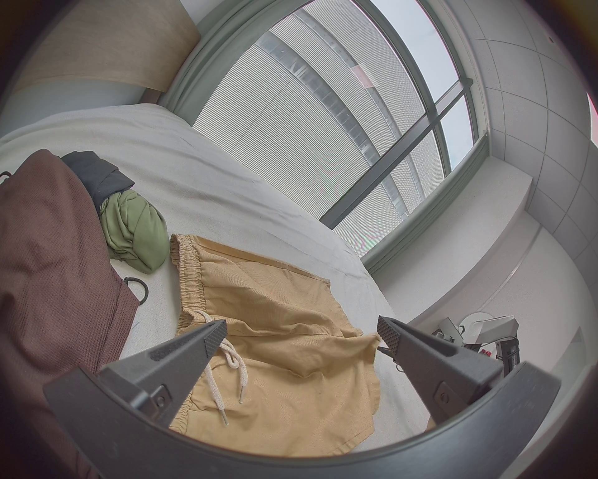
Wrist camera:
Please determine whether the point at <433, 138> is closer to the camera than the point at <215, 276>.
No
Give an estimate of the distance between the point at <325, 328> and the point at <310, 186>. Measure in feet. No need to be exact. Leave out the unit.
4
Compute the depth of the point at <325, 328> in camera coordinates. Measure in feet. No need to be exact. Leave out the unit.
1
